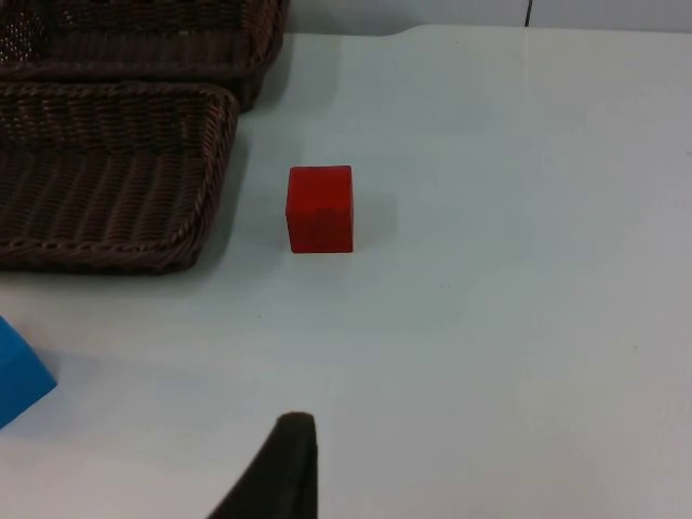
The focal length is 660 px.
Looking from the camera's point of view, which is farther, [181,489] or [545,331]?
[545,331]

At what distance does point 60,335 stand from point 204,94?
8.84 inches

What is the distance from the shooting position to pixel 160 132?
0.575 meters

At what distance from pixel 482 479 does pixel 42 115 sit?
1.536 feet

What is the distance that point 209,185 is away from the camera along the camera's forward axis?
0.483 m

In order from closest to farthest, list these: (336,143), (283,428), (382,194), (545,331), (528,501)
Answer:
(283,428), (528,501), (545,331), (382,194), (336,143)

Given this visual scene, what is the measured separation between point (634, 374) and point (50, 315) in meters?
0.413

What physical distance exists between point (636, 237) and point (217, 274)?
0.327 metres

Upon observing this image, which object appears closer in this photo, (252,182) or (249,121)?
(252,182)

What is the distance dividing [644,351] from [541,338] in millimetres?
68

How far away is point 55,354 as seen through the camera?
1.536ft

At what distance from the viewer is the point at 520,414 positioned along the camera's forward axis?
0.424 meters

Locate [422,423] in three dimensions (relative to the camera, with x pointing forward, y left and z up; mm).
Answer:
(422, -50, -93)

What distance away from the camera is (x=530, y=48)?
693 millimetres

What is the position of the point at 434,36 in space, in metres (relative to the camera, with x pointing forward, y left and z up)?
(0.715, -0.096, 0.261)

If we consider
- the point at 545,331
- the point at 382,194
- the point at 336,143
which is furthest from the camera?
the point at 336,143

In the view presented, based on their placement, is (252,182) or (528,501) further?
(252,182)

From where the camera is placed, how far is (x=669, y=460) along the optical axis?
15.75 inches

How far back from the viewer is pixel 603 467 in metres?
0.399

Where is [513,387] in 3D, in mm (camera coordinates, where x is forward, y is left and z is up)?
(436, -111, -72)

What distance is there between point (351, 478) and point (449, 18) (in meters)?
0.529

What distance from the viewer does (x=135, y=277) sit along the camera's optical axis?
20.13 inches

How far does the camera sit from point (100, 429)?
429 mm
